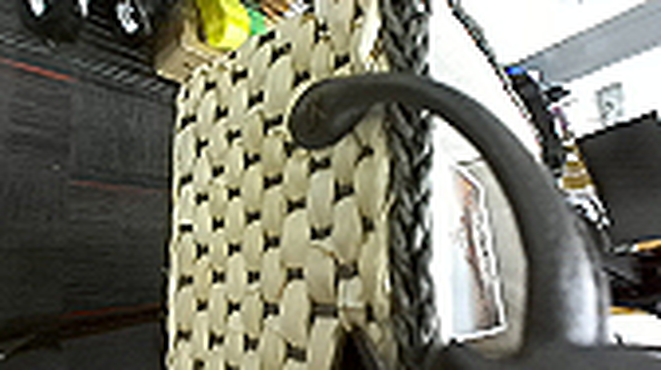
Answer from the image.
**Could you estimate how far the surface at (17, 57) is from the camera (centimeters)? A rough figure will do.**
It's about 86 cm away.

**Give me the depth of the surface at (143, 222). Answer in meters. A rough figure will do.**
It's roughly 0.99 m from the lens.

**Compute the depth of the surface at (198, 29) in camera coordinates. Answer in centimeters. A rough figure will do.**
Close to 87 cm.

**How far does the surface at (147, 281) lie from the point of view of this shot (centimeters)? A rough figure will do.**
The surface at (147, 281) sits about 95 cm away.

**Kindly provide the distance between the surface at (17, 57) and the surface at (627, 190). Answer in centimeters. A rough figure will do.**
Around 251 cm.

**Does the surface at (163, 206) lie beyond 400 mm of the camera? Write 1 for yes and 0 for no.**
1

